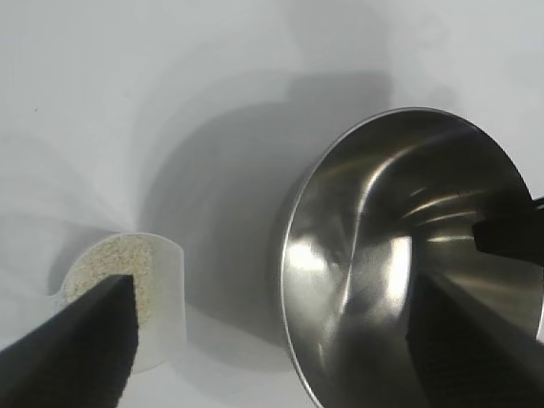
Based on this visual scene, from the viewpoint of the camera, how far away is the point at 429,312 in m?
0.108

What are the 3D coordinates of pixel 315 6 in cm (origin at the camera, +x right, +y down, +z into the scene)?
(3.7, -16.7, 40.9)

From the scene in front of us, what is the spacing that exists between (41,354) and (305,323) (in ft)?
1.074

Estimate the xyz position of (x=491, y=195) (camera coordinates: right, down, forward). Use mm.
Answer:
(164, -7, 366)

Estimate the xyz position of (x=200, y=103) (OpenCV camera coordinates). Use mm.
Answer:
(-53, -76, 366)

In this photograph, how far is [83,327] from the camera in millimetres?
91

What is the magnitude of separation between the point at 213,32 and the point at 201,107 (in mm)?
58

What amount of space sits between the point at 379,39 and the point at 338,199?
15.4 centimetres

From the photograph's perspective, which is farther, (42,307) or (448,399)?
(42,307)

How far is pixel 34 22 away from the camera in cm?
31.5

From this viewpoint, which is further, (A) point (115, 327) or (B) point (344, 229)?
(B) point (344, 229)

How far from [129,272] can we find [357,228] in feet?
0.611

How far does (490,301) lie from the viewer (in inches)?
14.68

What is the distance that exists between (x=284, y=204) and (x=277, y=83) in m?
0.099

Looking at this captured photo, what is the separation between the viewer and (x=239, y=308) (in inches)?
14.93

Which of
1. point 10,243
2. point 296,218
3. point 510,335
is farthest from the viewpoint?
point 296,218

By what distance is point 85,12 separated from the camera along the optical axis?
0.329 m

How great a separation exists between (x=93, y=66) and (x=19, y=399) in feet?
0.991

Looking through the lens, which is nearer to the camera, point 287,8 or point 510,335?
point 510,335

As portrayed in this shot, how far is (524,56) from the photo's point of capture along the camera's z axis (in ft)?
1.677

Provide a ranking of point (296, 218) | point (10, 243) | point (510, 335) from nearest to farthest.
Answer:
point (510, 335), point (10, 243), point (296, 218)

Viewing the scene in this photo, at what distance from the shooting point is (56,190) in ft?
1.061

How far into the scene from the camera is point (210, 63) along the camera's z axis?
0.369 m
